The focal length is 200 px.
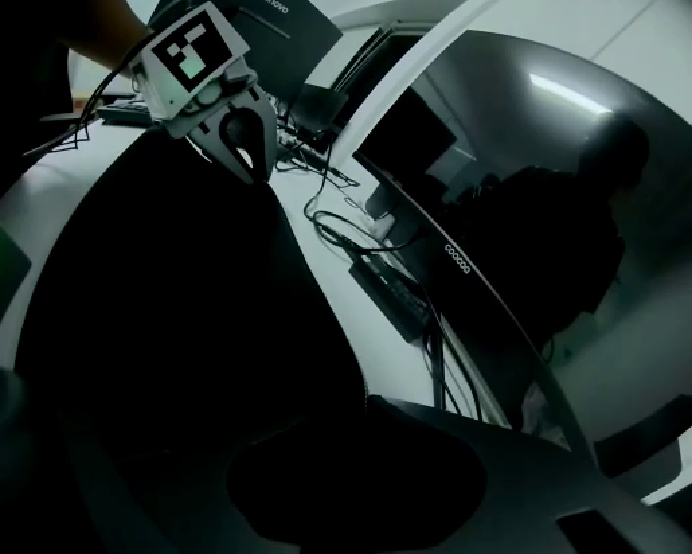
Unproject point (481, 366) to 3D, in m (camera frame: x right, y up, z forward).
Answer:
(0.213, -0.137, 0.260)

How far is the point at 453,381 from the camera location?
0.230 metres

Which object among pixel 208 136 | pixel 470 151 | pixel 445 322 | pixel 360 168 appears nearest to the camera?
pixel 208 136

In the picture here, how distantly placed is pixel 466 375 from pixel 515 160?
0.954 feet

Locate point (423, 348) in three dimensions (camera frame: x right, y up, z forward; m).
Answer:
(0.105, -0.096, 0.251)

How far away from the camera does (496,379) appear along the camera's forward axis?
24.0 cm

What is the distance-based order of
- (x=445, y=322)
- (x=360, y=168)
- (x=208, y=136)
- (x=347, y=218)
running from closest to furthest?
1. (x=208, y=136)
2. (x=445, y=322)
3. (x=347, y=218)
4. (x=360, y=168)

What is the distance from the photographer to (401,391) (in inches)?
7.03

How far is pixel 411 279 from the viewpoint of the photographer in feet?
1.057

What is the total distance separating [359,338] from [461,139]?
290 mm

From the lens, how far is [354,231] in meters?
0.390

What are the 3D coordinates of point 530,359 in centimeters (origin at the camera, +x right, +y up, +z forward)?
(18.4, -7.9, 14.7)

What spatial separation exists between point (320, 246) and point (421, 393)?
22.7 cm

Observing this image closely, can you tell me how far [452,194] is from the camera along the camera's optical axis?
234mm

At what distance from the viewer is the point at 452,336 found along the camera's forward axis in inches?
11.54

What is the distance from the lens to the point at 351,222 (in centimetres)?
40.9

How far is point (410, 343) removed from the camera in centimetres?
24.5

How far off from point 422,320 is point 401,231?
223mm

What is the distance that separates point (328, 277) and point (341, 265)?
0.043m

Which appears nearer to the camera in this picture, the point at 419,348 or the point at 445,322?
the point at 419,348

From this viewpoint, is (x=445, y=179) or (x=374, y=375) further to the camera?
(x=445, y=179)

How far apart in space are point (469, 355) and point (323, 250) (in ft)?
0.924

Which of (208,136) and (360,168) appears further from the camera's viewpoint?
(360,168)
